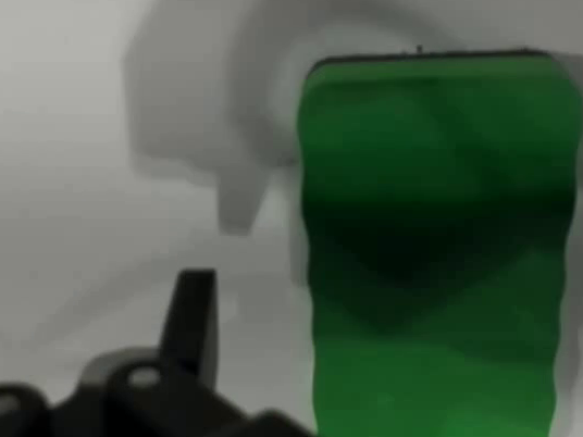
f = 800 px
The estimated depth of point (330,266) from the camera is 6.6 in.
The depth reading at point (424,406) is 7.2 in.
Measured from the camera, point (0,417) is 4.1 in away.
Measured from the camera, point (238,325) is 7.6 in away.
